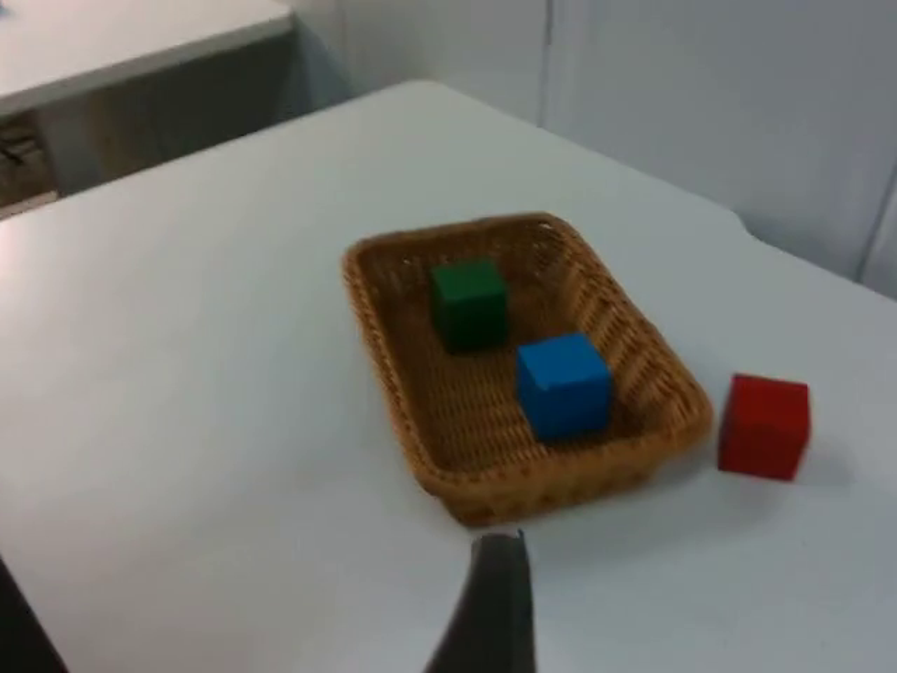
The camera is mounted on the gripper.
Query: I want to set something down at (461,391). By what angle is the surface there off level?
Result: approximately 0 deg
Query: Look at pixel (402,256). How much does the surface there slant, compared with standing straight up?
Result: approximately 14 deg
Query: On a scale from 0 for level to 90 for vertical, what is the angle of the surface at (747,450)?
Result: approximately 89 deg
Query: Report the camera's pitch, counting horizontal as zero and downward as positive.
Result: approximately 39 deg
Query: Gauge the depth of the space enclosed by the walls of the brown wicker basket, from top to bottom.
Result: approximately 5.8 cm
